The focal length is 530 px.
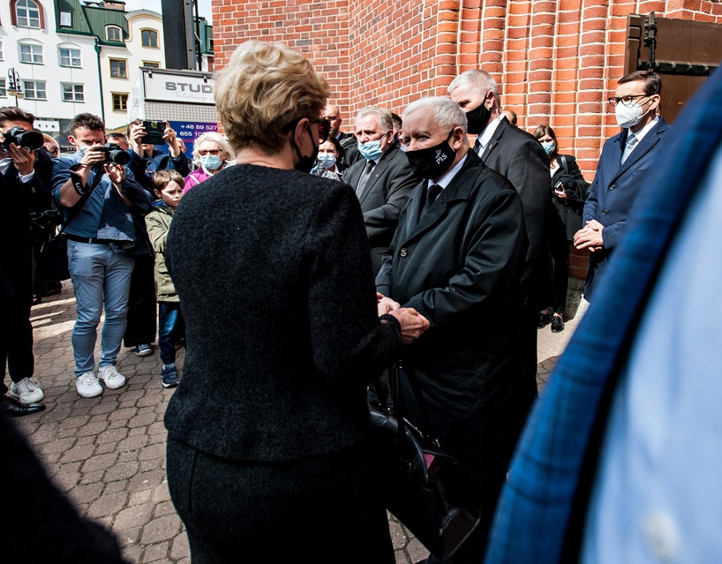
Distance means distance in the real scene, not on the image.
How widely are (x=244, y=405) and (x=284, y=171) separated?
58cm

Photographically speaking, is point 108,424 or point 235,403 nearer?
point 235,403

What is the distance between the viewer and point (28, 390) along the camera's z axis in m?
4.30

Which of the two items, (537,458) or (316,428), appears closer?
(537,458)

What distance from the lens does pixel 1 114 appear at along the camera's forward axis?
13.7 ft

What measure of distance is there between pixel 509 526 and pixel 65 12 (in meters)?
59.4

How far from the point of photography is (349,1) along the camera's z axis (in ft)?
25.6

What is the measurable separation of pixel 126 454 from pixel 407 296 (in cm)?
247

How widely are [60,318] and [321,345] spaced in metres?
6.95

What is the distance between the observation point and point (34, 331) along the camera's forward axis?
645 centimetres

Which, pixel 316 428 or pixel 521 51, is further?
pixel 521 51

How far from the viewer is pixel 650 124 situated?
12.1 feet

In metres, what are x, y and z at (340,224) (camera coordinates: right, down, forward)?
(-0.05, -0.13, 1.25)

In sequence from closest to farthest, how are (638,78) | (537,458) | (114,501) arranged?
(537,458) < (114,501) < (638,78)

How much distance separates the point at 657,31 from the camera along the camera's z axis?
4.52m

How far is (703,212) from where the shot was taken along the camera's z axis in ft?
1.38

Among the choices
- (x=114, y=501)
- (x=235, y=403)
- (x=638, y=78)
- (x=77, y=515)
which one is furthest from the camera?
(x=638, y=78)

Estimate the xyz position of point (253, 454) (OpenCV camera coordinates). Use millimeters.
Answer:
(-249, 400, 1238)

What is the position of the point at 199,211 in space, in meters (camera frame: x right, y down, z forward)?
(-0.40, -0.17, 1.31)

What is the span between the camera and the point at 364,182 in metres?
4.57

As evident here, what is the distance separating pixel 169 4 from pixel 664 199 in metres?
10.6

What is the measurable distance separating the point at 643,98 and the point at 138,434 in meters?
4.30

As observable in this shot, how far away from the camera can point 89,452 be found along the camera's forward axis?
11.9 ft
